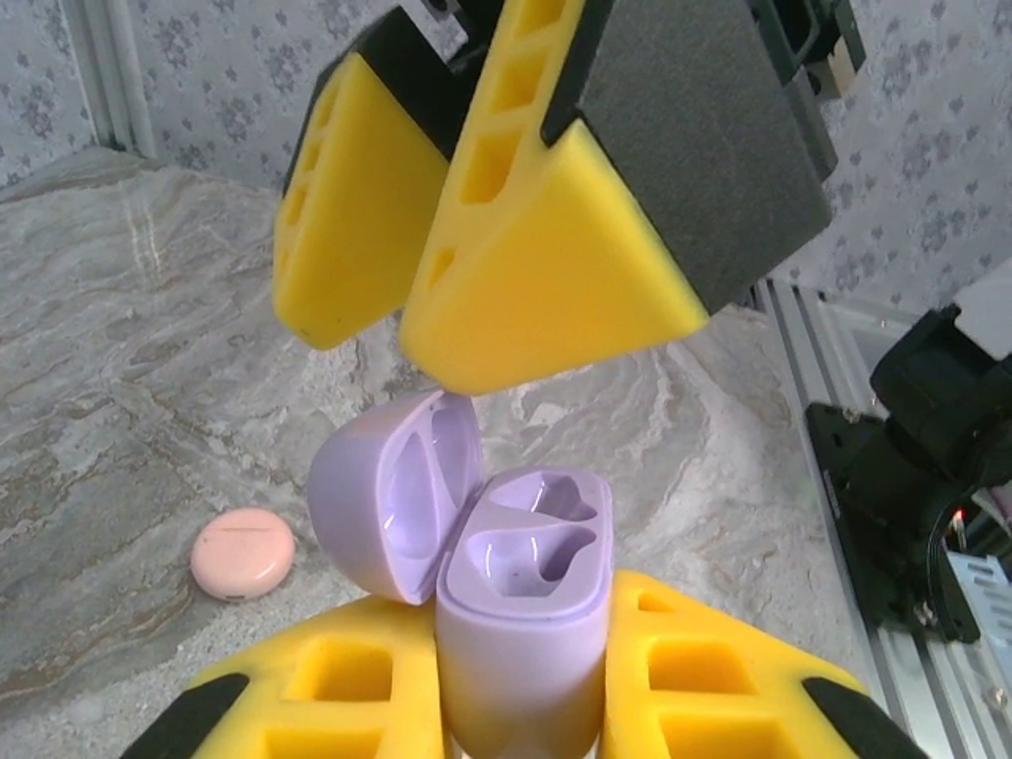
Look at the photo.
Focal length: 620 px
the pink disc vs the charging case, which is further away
The pink disc
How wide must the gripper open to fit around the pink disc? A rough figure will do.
Approx. 0.05 m
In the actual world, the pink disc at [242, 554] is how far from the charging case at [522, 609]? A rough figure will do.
Approx. 0.29 m
